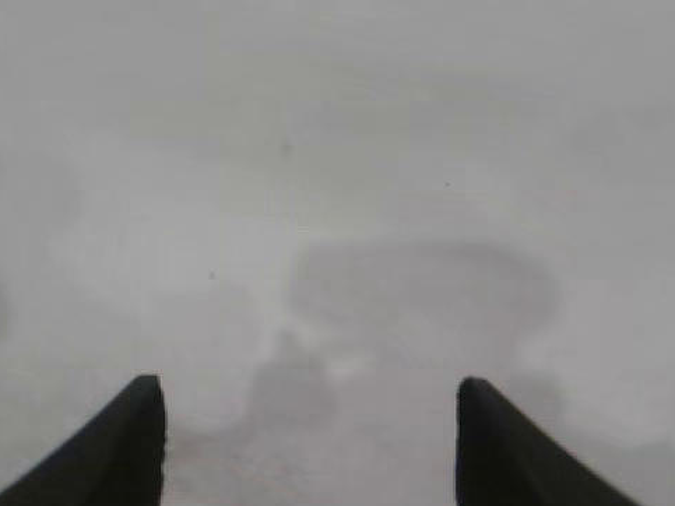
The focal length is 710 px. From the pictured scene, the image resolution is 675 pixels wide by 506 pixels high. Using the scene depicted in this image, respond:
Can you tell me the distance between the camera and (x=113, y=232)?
0.784 feet

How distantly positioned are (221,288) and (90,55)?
9.8cm

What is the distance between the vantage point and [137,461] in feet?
0.339

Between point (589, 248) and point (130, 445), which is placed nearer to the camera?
point (130, 445)

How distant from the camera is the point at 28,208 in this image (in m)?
0.244

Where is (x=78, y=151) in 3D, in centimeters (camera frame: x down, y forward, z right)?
(-3.5, 24.5, -8.9)

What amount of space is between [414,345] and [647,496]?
3.01 inches

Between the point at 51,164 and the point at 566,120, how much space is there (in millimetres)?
172

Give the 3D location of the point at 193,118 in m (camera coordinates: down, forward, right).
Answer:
(-0.046, 0.242, -0.049)

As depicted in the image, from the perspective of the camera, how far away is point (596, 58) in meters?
0.229

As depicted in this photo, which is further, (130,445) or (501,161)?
(501,161)

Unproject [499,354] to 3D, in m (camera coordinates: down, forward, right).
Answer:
(0.030, 0.219, 0.049)

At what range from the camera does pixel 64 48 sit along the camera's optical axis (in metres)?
0.253

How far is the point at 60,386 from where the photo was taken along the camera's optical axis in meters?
0.233

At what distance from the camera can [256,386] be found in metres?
0.225

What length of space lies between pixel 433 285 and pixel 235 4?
0.119m

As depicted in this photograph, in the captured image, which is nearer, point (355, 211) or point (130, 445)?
point (130, 445)

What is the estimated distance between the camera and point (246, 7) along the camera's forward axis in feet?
0.809

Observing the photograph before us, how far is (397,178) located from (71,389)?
12.6 centimetres

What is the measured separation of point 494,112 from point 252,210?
8.4 centimetres

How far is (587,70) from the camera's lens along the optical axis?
22.9 cm
